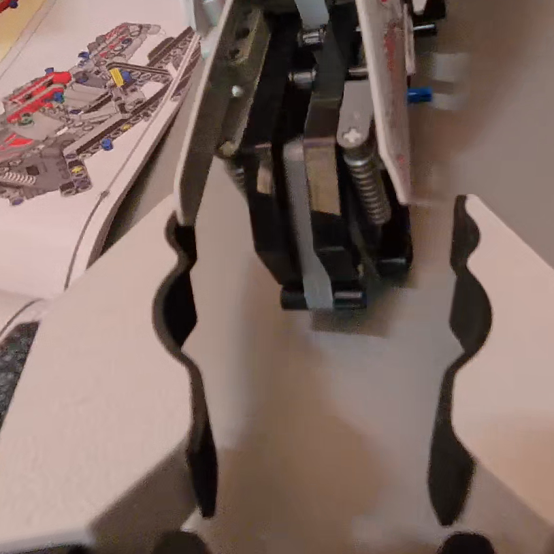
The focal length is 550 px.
The scene depth at the surface at (295, 546) is 15.0 cm.
The camera sees the surface at (220, 329) at a depth of 18.0 cm.
Between the surface at (256, 224) and the surface at (48, 137), the more distant from the lens is the surface at (48, 137).
